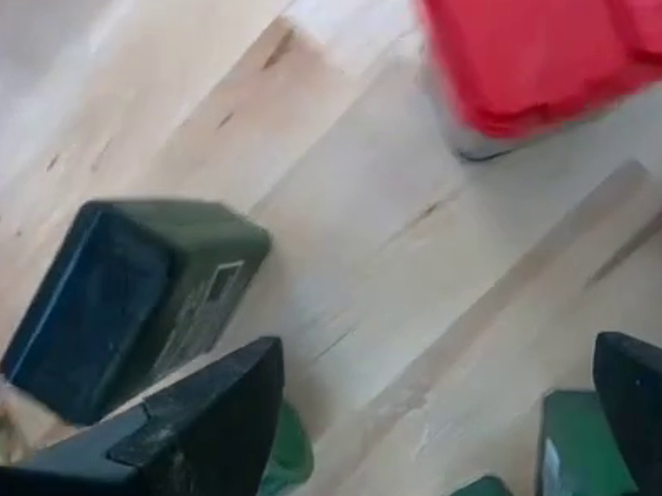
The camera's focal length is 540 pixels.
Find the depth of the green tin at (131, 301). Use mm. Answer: 139 mm
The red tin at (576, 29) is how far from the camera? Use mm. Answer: 114 mm
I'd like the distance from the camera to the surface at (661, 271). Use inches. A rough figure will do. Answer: 7 in
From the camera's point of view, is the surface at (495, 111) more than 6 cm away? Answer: Yes
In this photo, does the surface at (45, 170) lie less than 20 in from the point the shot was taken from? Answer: Yes
